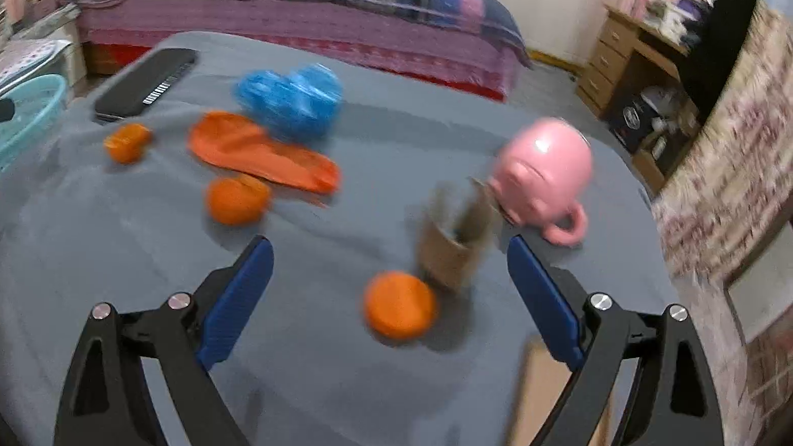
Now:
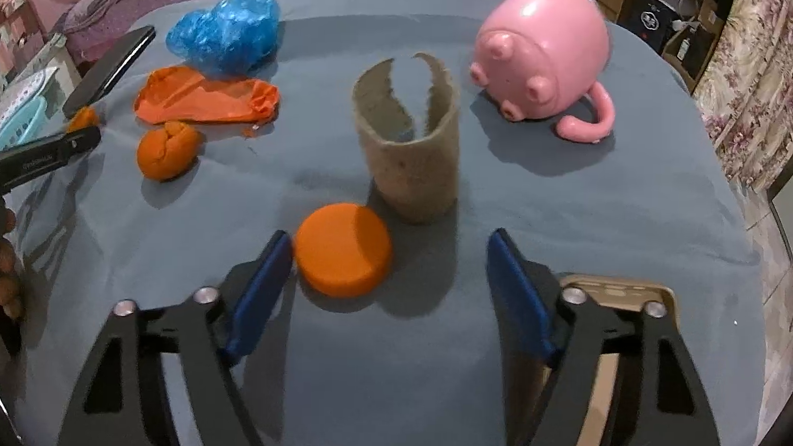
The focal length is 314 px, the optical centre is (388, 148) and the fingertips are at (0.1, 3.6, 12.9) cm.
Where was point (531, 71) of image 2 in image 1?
[535, 195]
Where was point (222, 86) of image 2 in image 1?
[287, 151]
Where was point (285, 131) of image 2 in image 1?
[346, 207]
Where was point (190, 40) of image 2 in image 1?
[259, 98]
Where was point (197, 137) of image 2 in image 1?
[266, 194]
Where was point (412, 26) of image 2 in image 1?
[447, 133]
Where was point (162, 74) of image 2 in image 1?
[218, 116]
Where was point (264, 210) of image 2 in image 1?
[332, 268]
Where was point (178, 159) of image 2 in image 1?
[253, 212]
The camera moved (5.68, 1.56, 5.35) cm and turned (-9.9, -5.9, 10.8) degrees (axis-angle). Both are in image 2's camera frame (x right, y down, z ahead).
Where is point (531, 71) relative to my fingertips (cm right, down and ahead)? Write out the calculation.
In image 1: (535, 195)
Lens distortion: too large to triangulate
Estimated depth ≈ 14.3 cm
Right of the camera ≈ 7.2 cm
Down from the camera ≈ -3.9 cm
Offset = (right, down, depth) - fingertips = (7.2, -3.9, 14.3) - (0.1, 3.6, 12.9) = (7.1, -7.5, 1.4) cm
Between the fingers? no
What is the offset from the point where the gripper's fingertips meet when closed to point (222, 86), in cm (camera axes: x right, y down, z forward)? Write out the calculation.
In image 1: (287, 151)
Lens distortion: too large to triangulate
Estimated depth ≈ 19.6 cm
Right of the camera ≈ -11.7 cm
Down from the camera ≈ -4.4 cm
Offset = (right, down, depth) - fingertips = (-11.7, -4.4, 19.6) - (0.1, 3.6, 12.9) = (-11.8, -8.0, 6.7) cm
Between the fingers? no
